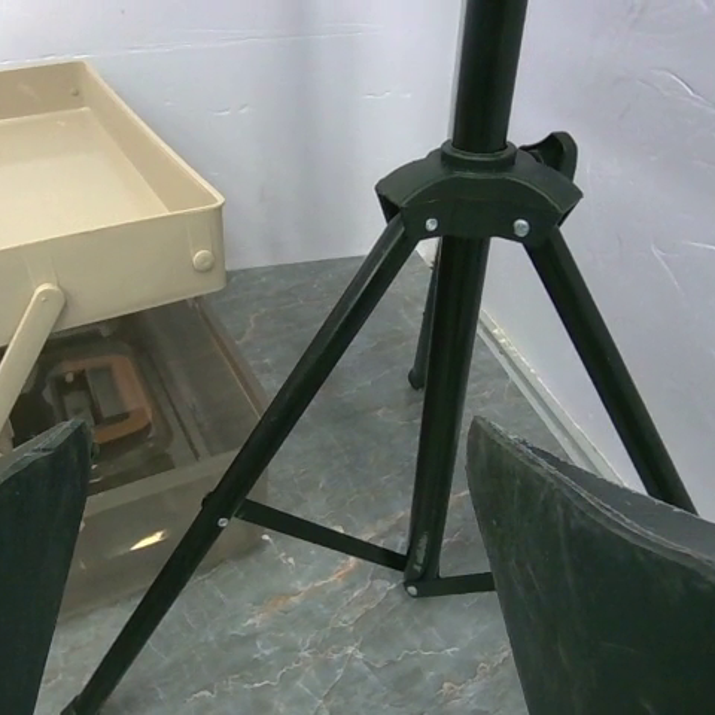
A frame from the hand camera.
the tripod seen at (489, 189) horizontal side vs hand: Right.
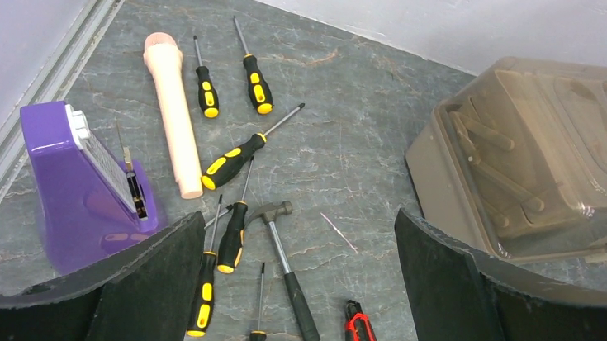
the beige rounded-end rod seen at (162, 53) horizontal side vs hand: Left.
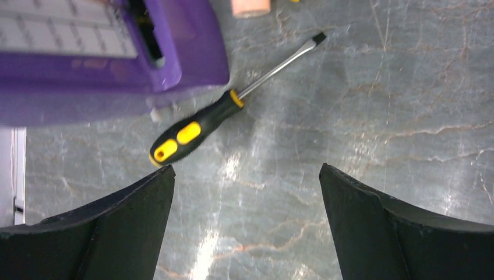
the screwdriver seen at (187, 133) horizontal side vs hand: Left.
